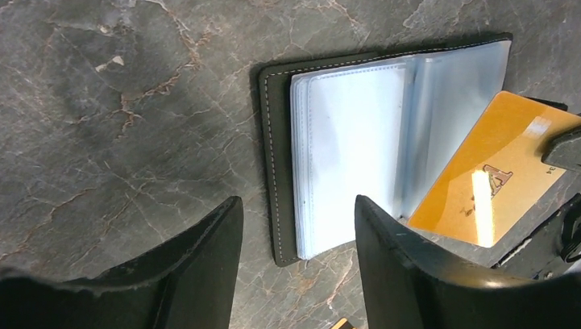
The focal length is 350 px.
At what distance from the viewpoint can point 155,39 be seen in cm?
12.1

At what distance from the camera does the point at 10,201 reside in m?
0.121

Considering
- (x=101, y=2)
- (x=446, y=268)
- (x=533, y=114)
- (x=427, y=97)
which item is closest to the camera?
(x=446, y=268)

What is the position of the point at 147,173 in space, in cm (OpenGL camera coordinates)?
(-5.6, -0.4, -13.8)

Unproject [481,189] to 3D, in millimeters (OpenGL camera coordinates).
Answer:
(94, -12, -168)

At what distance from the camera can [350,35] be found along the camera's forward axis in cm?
15.4

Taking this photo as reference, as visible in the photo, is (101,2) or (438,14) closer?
(101,2)

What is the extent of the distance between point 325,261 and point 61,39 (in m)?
0.163

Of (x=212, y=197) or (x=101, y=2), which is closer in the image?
(x=101, y=2)

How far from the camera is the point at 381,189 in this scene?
0.187 metres

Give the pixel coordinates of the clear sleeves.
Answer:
(342,151)

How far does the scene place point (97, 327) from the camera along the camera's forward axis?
50 millimetres

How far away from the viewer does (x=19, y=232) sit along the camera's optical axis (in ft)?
0.413

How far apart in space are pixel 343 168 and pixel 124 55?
0.105m

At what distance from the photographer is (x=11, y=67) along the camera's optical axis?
0.351 feet

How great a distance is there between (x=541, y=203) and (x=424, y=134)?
209 mm

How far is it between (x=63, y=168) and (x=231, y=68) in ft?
0.229

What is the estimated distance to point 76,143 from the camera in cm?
12.3
